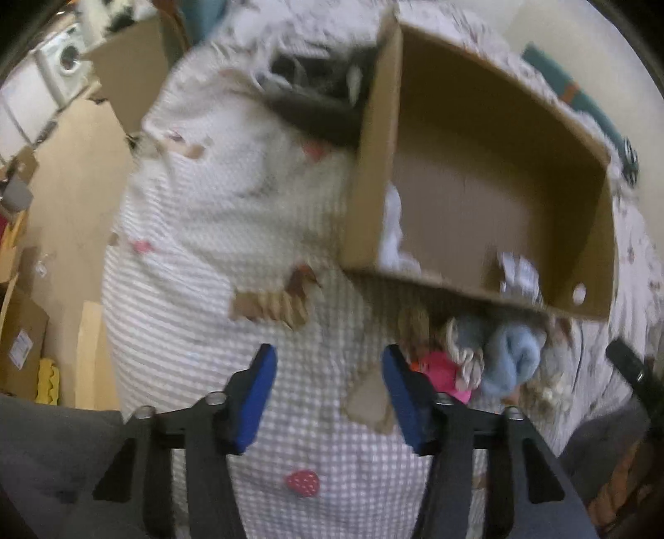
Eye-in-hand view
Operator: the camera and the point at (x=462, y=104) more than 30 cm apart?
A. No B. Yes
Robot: A
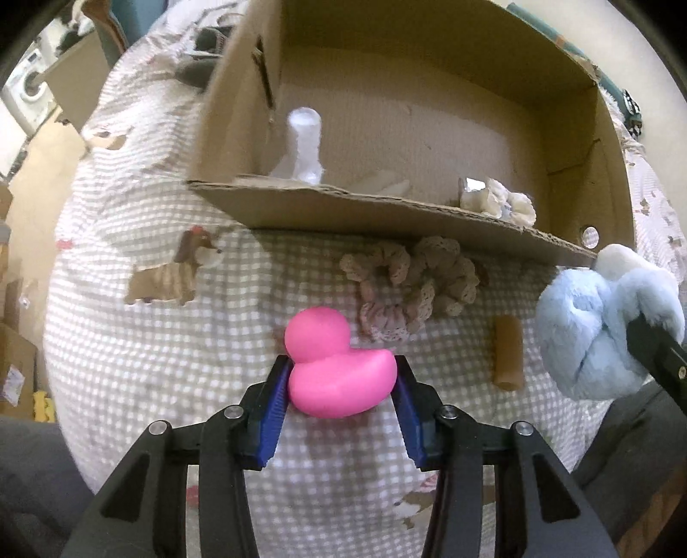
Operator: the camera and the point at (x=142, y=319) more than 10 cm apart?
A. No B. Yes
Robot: B
